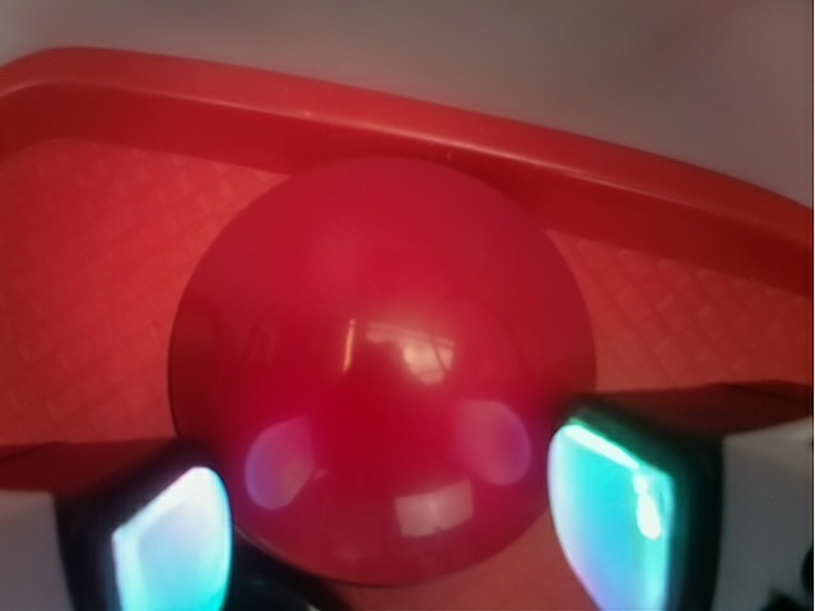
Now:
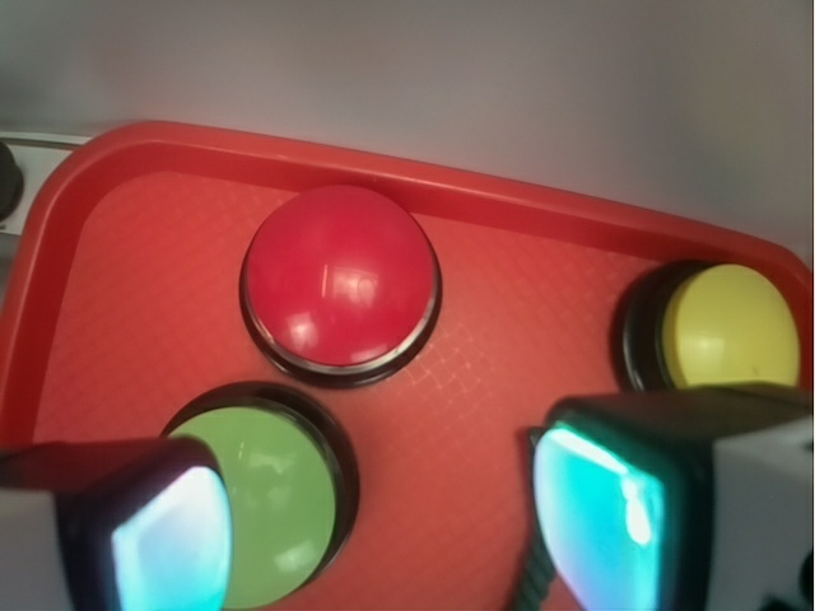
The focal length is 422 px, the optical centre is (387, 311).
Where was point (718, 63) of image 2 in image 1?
out of view
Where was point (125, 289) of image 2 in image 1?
out of view
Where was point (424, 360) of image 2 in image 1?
hidden
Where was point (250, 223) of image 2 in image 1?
[211, 230]
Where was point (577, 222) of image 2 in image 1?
[795, 247]
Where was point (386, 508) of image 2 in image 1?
out of view
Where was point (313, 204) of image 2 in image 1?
[329, 193]
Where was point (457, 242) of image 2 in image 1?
[591, 275]
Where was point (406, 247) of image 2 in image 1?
[536, 296]
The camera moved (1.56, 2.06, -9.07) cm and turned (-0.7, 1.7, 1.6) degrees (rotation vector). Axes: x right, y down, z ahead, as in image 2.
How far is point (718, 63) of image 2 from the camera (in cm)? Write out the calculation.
Same point in image 1: out of view, so can't triangulate
Depth ≈ 12.2 cm
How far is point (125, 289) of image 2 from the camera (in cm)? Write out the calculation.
Same point in image 1: out of view, so can't triangulate
Depth ≈ 18.4 cm
